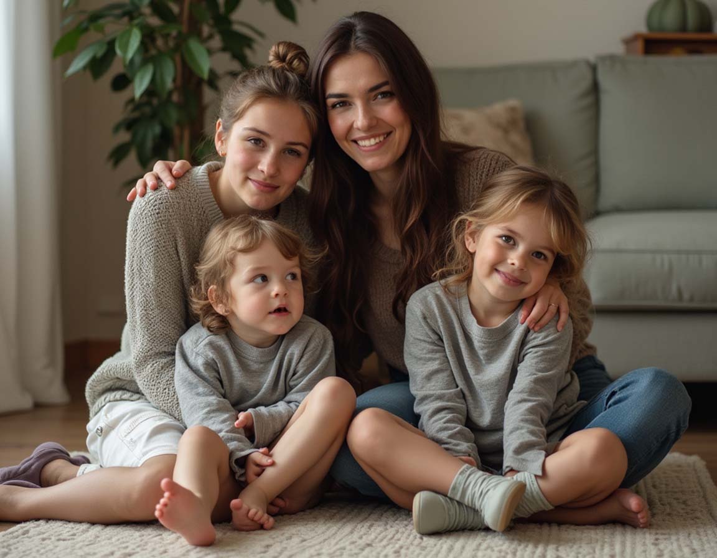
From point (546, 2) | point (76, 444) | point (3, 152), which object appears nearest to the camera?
point (76, 444)

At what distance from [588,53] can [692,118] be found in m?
0.68

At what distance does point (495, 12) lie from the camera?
3.53 m

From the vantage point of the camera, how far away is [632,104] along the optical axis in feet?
9.93

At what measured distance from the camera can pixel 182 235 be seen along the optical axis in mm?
1727

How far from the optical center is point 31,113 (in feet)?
8.97

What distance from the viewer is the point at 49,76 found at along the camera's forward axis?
2.80 m

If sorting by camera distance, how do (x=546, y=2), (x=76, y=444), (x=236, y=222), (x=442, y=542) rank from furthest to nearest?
(x=546, y=2) → (x=76, y=444) → (x=236, y=222) → (x=442, y=542)

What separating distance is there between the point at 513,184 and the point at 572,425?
1.49ft

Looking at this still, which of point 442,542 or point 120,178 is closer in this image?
point 442,542

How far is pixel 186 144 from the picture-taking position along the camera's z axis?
293 centimetres

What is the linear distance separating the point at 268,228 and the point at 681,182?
68.5 inches

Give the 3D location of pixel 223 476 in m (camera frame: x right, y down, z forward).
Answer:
(-0.22, 0.32, 1.49)

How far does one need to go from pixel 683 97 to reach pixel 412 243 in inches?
62.3

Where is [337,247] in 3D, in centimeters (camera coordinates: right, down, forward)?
(-4, -6, 183)

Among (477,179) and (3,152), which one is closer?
(477,179)

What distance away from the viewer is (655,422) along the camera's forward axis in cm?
153

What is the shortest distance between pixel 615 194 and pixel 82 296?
1.96 m

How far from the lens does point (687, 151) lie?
2.93 m

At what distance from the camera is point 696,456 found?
207cm

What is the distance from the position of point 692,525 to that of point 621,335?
37.4 inches

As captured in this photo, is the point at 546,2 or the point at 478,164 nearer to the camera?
the point at 478,164

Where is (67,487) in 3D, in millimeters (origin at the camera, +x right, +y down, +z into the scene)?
(-490, 350, 1546)
